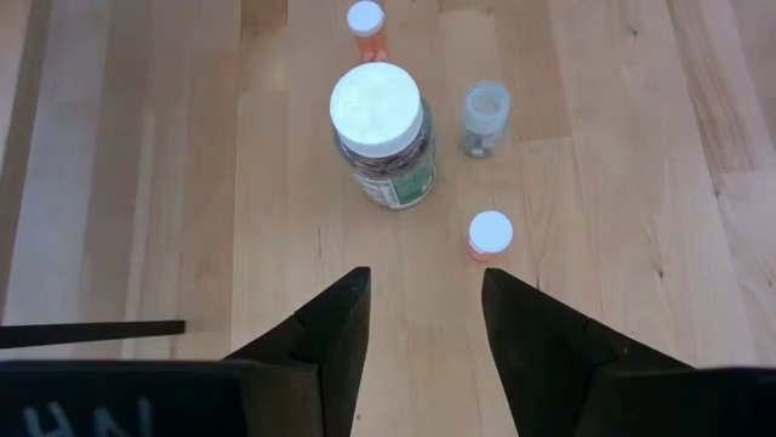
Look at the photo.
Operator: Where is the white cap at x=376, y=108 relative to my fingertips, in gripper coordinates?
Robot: The gripper should go 1.9 cm to the left, 4.1 cm up and 12.2 cm forward.
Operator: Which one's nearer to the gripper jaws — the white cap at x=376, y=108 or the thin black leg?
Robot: That would be the white cap.
